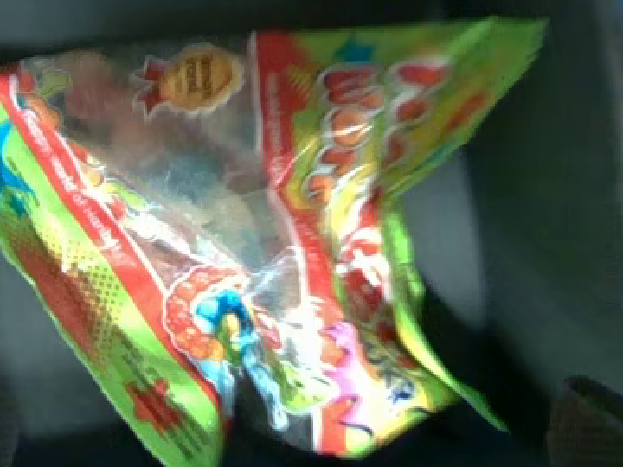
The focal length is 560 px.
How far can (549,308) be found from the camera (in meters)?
0.16

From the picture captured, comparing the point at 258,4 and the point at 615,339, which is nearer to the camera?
the point at 615,339

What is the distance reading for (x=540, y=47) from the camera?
14.4 cm

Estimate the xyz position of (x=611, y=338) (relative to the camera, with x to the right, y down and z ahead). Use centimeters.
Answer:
(7.3, 2.5, 14.2)

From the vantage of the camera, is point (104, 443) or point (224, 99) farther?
point (104, 443)

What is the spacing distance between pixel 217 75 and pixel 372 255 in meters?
0.07

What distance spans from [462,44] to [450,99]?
0.58 inches

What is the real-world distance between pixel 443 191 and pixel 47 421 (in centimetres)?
15.2

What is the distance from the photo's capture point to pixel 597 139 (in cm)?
13.2

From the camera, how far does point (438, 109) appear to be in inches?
6.14

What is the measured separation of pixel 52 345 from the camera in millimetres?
175

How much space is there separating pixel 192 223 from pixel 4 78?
63 millimetres

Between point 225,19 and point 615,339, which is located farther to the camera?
point 225,19

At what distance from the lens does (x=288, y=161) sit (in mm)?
154

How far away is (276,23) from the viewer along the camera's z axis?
0.18 metres

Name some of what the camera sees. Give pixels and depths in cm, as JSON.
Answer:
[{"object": "dark container wall", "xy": [533, 154], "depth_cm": 15.6}, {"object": "green packet", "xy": [237, 241], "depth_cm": 15.9}]

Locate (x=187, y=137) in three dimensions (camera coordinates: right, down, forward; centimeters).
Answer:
(-3.5, -2.7, 15.5)

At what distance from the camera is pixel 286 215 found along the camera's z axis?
15.7cm
